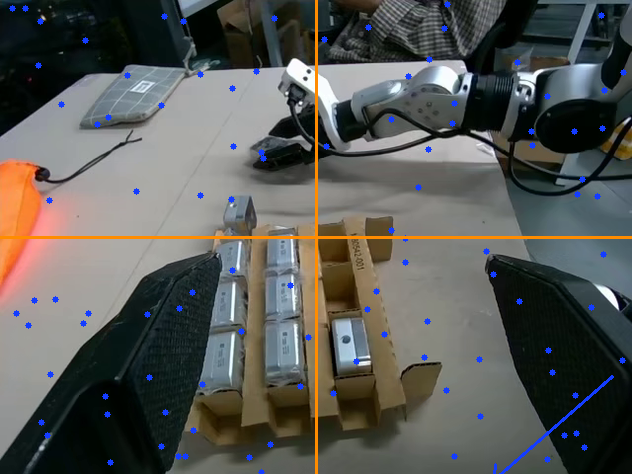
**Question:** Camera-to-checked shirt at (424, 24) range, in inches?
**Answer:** 35.3

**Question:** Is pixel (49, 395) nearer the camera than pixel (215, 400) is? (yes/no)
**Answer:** yes

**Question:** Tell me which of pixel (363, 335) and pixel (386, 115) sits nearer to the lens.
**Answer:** pixel (363, 335)

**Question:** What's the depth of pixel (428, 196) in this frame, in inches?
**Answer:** 17.0

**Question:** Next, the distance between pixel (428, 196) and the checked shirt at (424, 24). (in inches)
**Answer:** 25.9

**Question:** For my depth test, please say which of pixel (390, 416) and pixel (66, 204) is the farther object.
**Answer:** pixel (66, 204)

